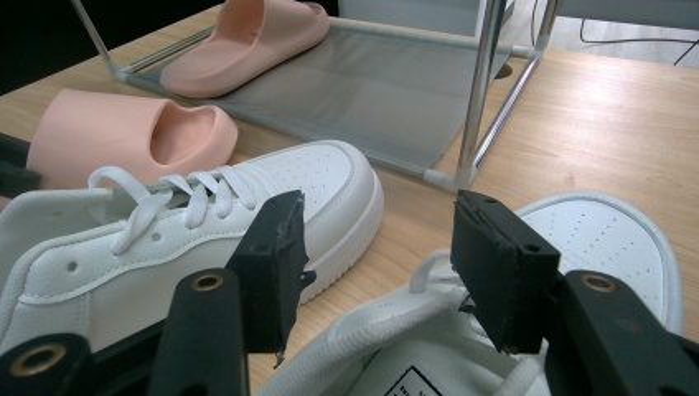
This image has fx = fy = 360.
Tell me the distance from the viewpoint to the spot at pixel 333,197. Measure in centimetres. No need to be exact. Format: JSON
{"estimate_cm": 21}
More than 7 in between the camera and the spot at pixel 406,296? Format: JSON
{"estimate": false}
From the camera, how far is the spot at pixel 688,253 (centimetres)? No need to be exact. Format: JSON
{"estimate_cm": 23}
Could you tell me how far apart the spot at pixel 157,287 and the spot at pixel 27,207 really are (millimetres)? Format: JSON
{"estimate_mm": 68}
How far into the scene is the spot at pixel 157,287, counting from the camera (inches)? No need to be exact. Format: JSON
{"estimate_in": 6}
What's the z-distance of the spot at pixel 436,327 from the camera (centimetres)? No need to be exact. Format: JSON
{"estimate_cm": 14}
